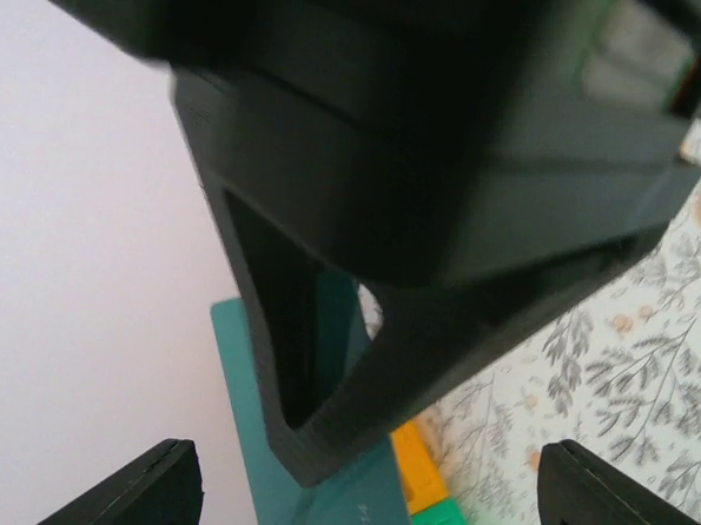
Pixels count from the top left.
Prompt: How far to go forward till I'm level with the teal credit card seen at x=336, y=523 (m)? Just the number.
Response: 0.013

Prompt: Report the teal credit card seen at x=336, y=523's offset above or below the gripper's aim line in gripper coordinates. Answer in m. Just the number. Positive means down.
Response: 0.031

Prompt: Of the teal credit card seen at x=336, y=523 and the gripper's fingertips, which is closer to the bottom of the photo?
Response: the teal credit card seen at x=336, y=523

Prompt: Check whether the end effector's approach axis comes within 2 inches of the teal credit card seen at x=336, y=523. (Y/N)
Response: Y

